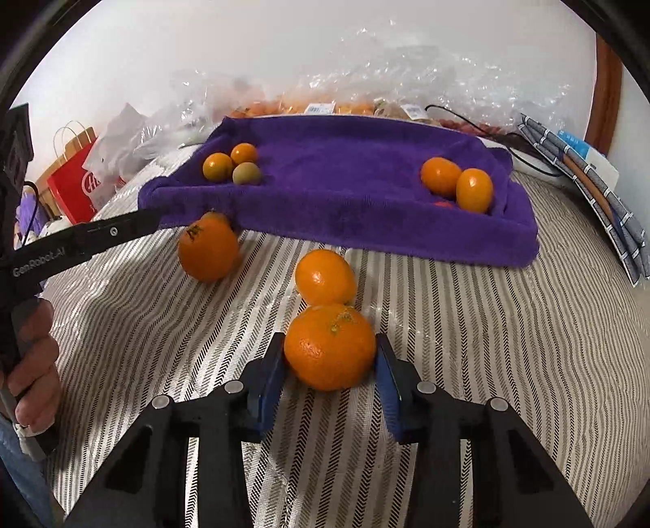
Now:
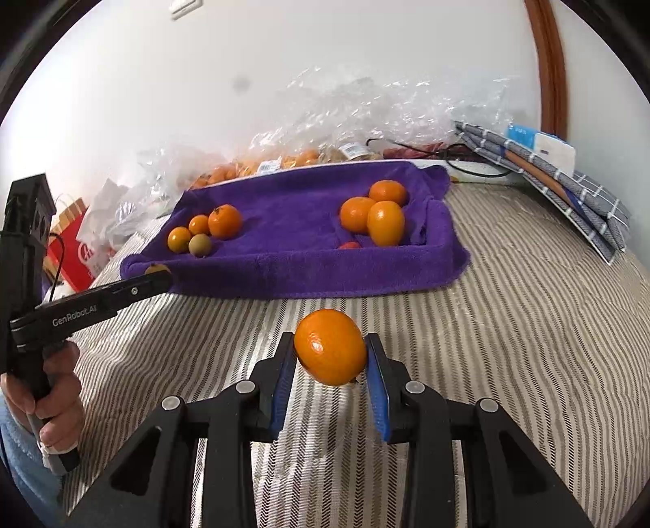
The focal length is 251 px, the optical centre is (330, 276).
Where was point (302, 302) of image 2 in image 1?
[385, 256]
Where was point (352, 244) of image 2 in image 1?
[445, 204]
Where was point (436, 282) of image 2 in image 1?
[515, 261]
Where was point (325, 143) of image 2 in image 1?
[381, 99]
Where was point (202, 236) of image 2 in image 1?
[250, 165]
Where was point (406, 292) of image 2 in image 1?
[489, 266]
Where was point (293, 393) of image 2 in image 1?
hidden
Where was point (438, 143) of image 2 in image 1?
[496, 127]
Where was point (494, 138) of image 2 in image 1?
[554, 140]
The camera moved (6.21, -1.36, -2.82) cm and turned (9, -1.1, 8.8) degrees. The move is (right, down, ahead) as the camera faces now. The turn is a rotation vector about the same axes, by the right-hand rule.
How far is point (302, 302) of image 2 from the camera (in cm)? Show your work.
Same point in image 1: (385, 256)
Lens distortion: small
With the camera's turn undone = (385, 256) rotated by (-9, 1.1, -8.8) degrees = (389, 287)
Parallax in x = 389 - 302 = 87 px
Pixels from centre = 389 - 330 = 59 px
Depth = (focal length * move right - pixels from centre * move ahead) / parallax = (251 * 6.21 - 59 * (-2.82)) / 87 = (1558.71 - (-166.38)) / 87 = 1725.09 / 87 = 19.8 cm
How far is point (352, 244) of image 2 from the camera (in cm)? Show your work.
Same point in image 1: (445, 204)
Lens distortion: too large to triangulate
Depth ~ 19.5 cm
